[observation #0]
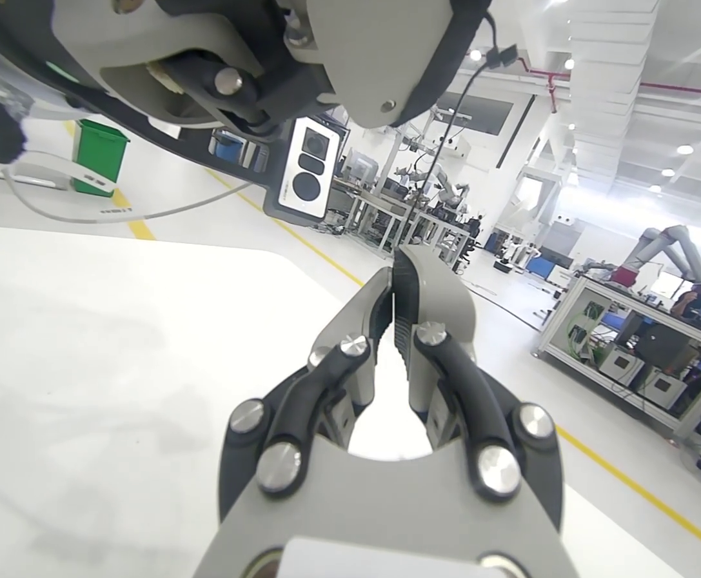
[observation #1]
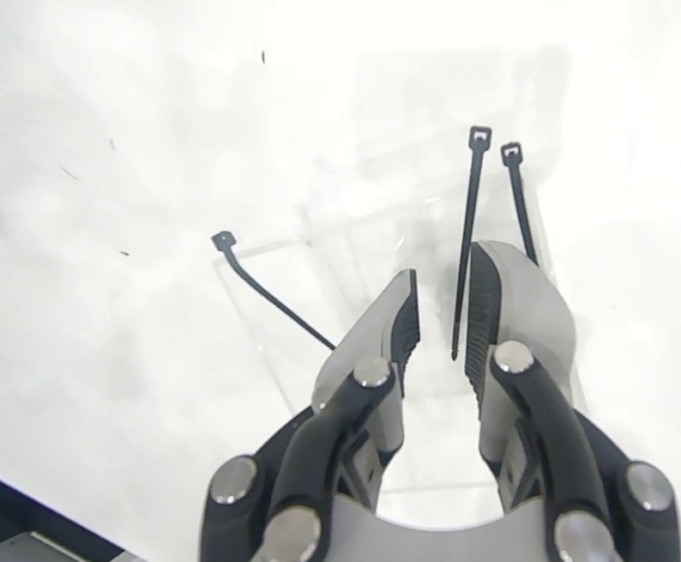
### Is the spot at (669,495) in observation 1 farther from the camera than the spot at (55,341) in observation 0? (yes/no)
No

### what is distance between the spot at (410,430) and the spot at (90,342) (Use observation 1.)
16.9 centimetres

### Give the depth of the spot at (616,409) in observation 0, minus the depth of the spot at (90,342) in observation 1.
201.8 centimetres

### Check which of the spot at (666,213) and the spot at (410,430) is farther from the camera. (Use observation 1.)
The spot at (410,430)

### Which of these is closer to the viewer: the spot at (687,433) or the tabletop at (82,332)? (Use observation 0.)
The tabletop at (82,332)

